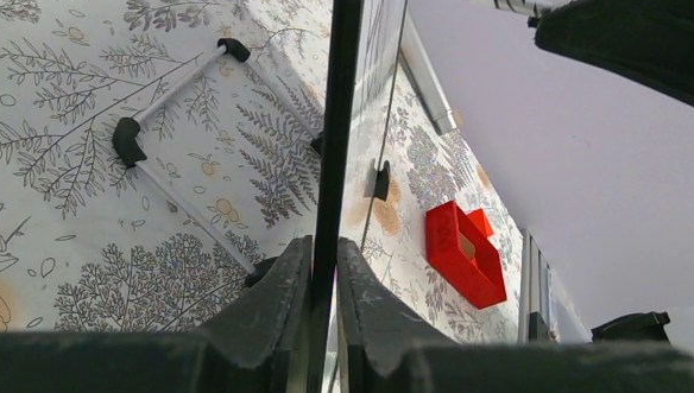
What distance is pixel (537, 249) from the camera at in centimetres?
85.2
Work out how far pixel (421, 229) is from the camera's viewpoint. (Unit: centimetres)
50.3
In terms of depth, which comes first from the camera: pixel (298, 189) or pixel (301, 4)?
pixel (298, 189)
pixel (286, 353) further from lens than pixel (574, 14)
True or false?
False
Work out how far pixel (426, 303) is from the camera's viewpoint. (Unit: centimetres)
44.2
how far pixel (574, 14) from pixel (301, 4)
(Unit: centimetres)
36.7
